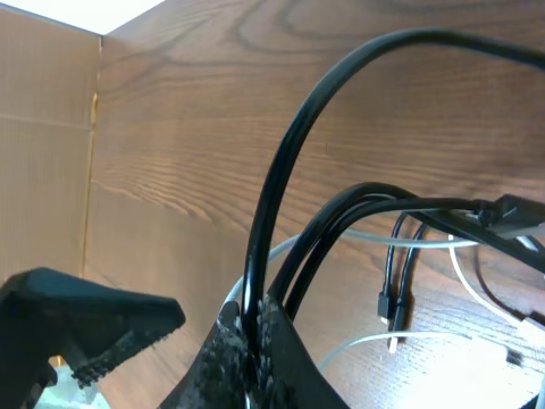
Measured from the camera, the surface at (126, 234) sits behind the surface at (173, 319) by 531 millimeters.
The surface at (308, 360) sits 65 millimeters from the camera.
Between the surface at (500, 368) and the surface at (24, 193), the greater distance from the camera belongs to the surface at (24, 193).
In this image, the depth of the surface at (471, 91) is roughly 276 millimeters.
Measured in 3D, the distance from the surface at (308, 360) to the surface at (471, 91) is 275 millimeters.
The depth of the surface at (9, 249) is 759 millimeters.
Measured point to point, the surface at (9, 249) and the surface at (24, 193) are 126 millimeters apart.
